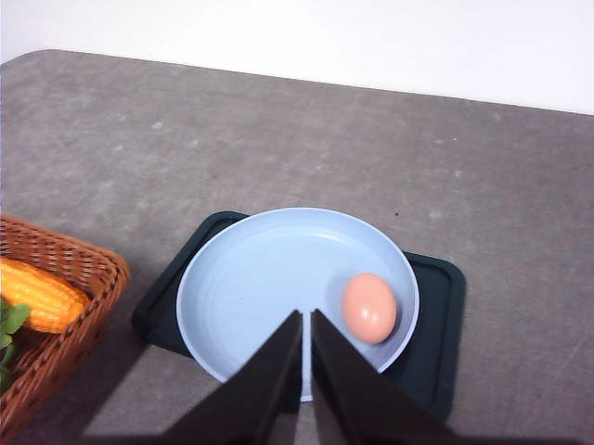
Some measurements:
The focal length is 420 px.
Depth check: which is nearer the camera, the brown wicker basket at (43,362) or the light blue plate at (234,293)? the brown wicker basket
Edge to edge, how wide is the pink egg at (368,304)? 0.043 m
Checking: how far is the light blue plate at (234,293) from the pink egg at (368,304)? 0.126 m
